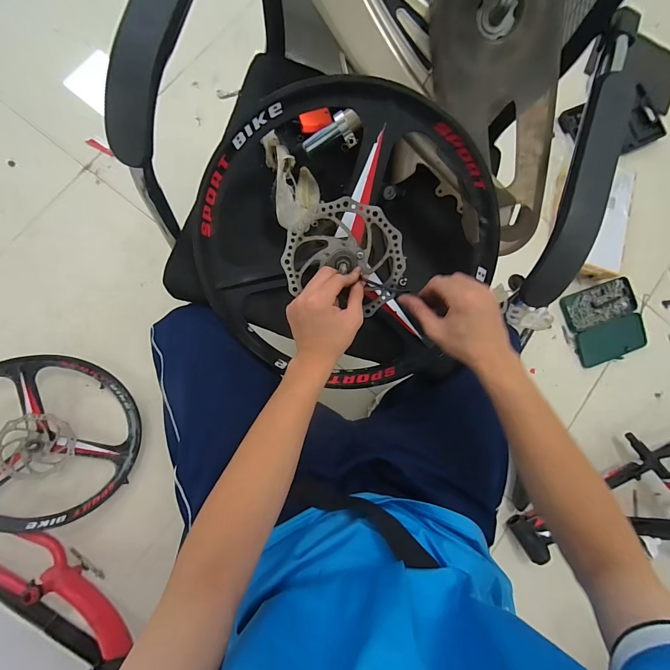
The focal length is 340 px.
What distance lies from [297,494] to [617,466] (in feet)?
3.685

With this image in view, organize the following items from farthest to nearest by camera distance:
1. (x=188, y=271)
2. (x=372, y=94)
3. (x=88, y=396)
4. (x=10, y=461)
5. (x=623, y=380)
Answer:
(x=623, y=380)
(x=88, y=396)
(x=10, y=461)
(x=188, y=271)
(x=372, y=94)

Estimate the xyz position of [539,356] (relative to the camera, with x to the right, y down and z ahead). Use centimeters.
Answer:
(64.8, 6.7, 106.2)

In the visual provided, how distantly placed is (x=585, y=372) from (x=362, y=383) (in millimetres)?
950

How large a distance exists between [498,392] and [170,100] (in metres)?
1.164

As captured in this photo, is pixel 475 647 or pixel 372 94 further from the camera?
pixel 372 94

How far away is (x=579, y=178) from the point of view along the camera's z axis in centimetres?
37.3

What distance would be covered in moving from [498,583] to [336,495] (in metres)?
0.222

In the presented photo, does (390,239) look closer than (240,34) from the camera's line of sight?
Yes

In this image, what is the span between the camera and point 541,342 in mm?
1061

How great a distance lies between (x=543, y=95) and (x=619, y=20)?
135 millimetres

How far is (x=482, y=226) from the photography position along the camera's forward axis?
1.478 feet

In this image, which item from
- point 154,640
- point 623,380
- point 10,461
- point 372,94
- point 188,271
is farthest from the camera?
point 623,380

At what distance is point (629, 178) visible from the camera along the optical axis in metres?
1.034

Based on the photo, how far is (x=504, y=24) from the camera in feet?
1.256

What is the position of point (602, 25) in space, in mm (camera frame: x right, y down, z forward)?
(332, -384, 416)

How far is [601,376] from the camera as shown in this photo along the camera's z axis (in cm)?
109.3

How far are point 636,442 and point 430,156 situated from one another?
1.131 metres

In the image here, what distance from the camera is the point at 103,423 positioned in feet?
2.999

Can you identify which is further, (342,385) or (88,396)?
(88,396)

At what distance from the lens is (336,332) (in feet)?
1.294

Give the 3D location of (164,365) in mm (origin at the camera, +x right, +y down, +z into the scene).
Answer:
(-245, 44, 480)

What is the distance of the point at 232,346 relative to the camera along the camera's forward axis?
511 millimetres
